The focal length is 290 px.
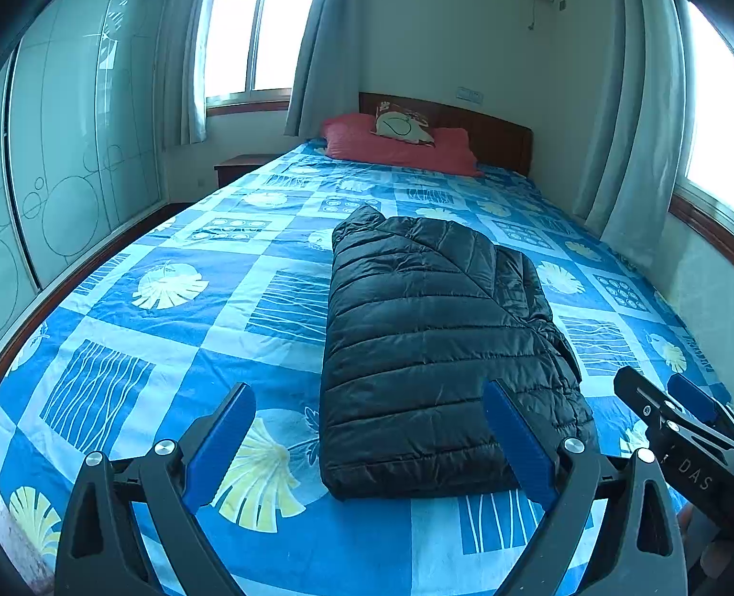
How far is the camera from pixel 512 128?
1497mm

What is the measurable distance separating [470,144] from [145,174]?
2.381 meters

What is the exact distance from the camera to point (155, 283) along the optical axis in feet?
1.262

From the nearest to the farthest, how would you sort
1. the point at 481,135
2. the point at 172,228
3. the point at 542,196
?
the point at 172,228, the point at 542,196, the point at 481,135

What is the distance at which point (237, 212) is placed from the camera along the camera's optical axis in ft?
2.150

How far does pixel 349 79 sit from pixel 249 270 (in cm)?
159.3

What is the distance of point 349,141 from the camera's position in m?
1.339

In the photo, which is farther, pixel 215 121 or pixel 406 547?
pixel 215 121

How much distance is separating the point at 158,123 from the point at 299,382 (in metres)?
2.483

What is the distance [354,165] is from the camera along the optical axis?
1.212m

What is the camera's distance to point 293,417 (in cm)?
26.0

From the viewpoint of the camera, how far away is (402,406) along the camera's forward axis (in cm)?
20.3

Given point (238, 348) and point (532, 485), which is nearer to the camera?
point (532, 485)

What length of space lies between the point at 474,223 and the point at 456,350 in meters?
0.605

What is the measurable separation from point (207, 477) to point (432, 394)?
17.1 centimetres

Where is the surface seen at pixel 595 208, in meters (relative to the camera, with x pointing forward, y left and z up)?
(0.800, -0.838, 0.337)

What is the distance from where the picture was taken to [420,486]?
0.576 feet

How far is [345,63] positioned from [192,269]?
163.5 centimetres

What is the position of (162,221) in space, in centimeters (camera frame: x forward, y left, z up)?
(194.3, 169.3, 64.7)

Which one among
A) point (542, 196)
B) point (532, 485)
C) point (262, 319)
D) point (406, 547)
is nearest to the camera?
point (532, 485)

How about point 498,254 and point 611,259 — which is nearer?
point 498,254

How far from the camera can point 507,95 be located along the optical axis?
4.618 ft

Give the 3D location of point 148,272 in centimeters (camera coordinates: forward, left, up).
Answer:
(40.5, 37.8, 4.6)
